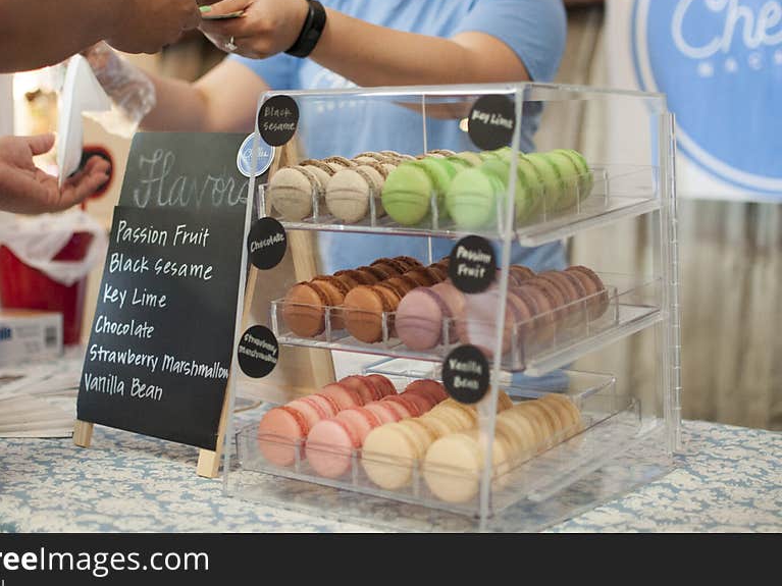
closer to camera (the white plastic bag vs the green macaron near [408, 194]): The green macaron
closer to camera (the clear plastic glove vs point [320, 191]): Point [320, 191]
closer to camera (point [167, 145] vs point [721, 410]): Point [167, 145]
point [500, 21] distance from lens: 1.68 metres
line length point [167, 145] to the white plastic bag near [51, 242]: 0.54 metres
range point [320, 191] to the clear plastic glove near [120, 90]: 0.59 metres
